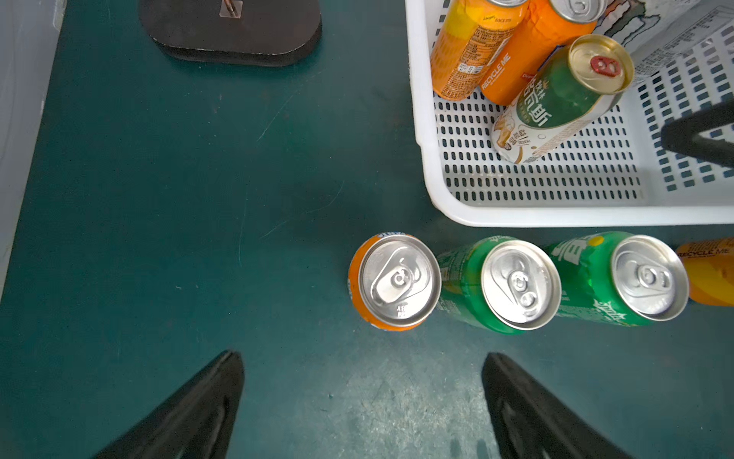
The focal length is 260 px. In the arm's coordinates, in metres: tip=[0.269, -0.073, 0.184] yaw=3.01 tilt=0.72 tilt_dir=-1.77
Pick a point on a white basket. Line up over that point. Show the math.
White basket: at (608, 180)
Where the gripper would land: (353, 319)
Error right in the image ≈ 0.309 m
Error up in the image ≈ 0.146 m
Image right, in the arm's axes = (cos(yaw), sin(yaw)) = (cos(3.01), sin(3.01)) = (-0.991, 0.131)
Image up, in the arm's axes = (-sin(yaw), cos(yaw)) = (-0.131, -0.991)
Move = error right × image right + error up × image up = 0.309 × (-0.991, 0.131) + 0.146 × (-0.131, -0.991) = (-0.325, -0.104) m
New position = tip + move = (0.269, -0.073) + (-0.325, -0.104) = (-0.056, -0.177) m
Length of the move = √((-0.325)² + (-0.104)²) = 0.341 m
Lined up before the move (within 0.02 m)? 0.341 ≥ 0.02, so no
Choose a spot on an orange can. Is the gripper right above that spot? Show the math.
Orange can: at (480, 24)
Where the gripper would land: (353, 319)
Error right in the image ≈ 0.108 m
Error up in the image ≈ 0.236 m
Image right, in the arm's axes = (cos(yaw), sin(yaw)) = (cos(3.01), sin(3.01)) = (-0.991, 0.131)
Image up, in the arm's axes = (-sin(yaw), cos(yaw)) = (-0.131, -0.991)
Move = error right × image right + error up × image up = 0.108 × (-0.991, 0.131) + 0.236 × (-0.131, -0.991) = (-0.138, -0.220) m
New position = tip + move = (0.269, -0.073) + (-0.138, -0.220) = (0.131, -0.293) m
Length of the move = √((-0.138)² + (-0.220)²) = 0.260 m
Lined up (within 0.02 m)? 0.260 ≥ 0.02, so no
